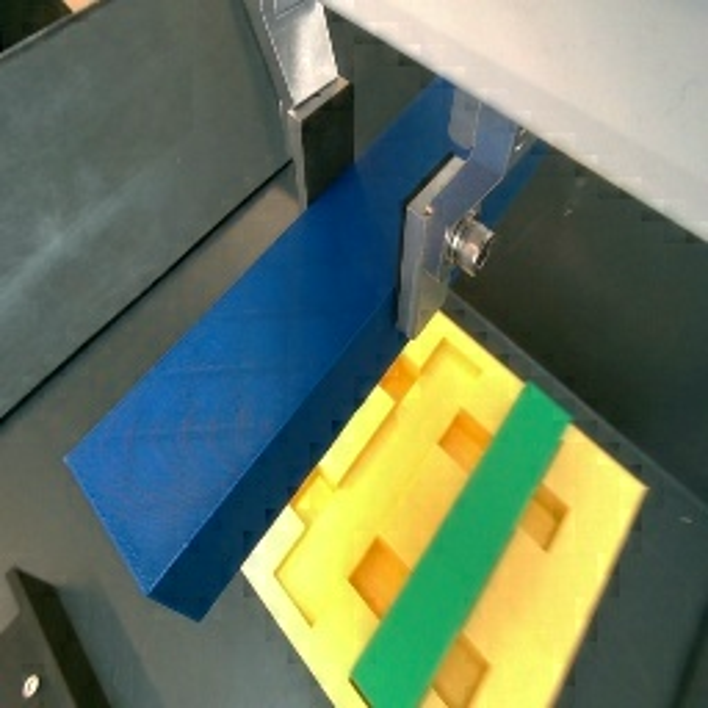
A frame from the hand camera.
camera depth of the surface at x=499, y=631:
10.9 inches
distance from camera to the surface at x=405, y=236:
4.7 inches
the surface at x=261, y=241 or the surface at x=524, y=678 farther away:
The surface at x=261, y=241
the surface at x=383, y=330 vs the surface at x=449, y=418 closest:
The surface at x=383, y=330
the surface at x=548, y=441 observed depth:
11.8 inches
